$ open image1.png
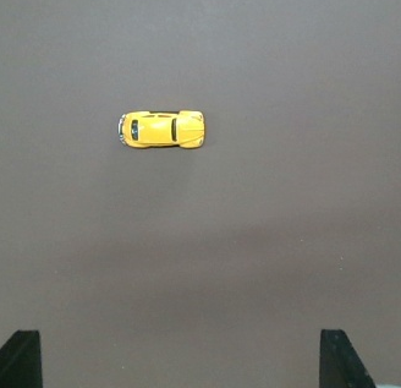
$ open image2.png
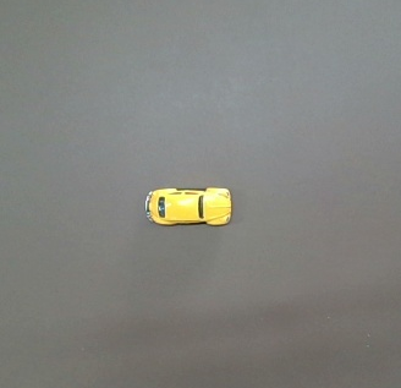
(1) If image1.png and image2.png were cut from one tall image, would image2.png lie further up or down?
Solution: Up
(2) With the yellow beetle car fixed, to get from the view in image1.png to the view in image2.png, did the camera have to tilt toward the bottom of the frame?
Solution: No
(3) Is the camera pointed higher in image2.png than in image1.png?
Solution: Yes
